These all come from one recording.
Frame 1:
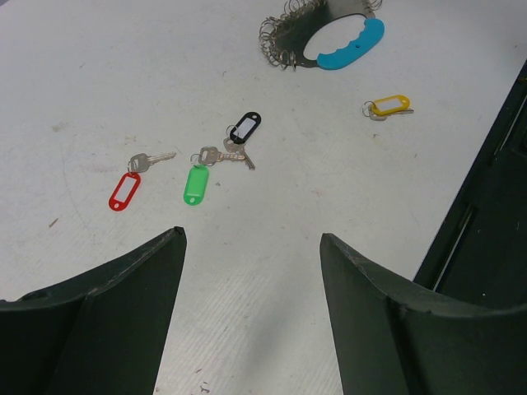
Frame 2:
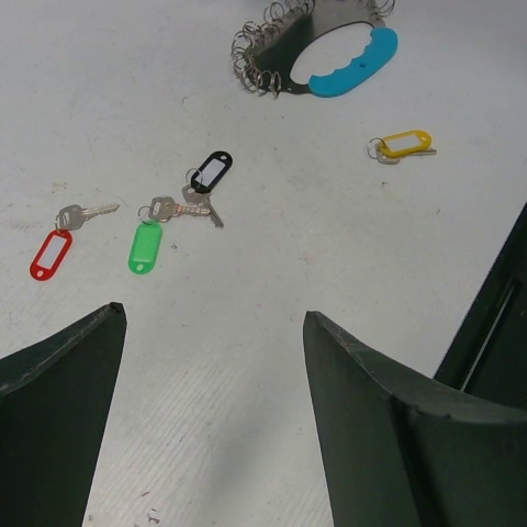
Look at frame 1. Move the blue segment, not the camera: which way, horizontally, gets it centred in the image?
Left
